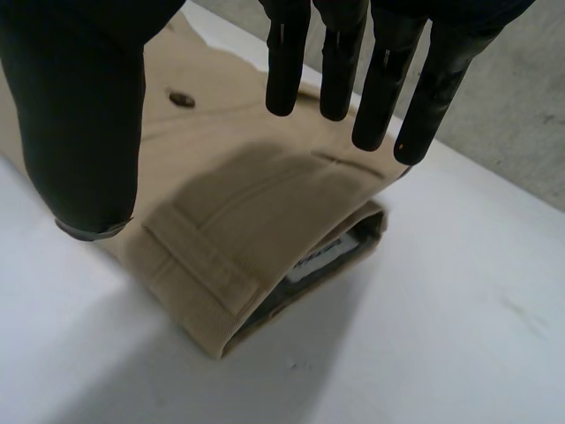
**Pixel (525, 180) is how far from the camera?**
Pixel (525, 180) lies at roughly 0.559 metres from the camera.

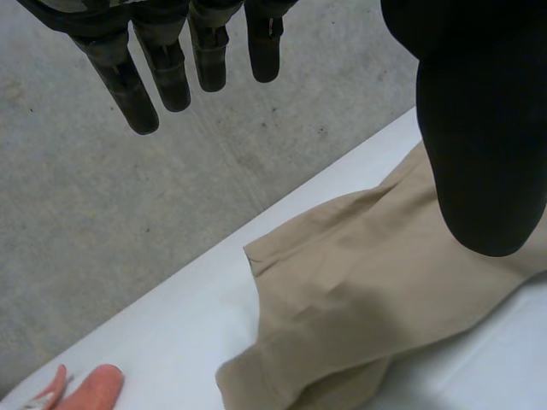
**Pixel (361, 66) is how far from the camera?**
Pixel (361, 66) lies at roughly 0.766 metres from the camera.

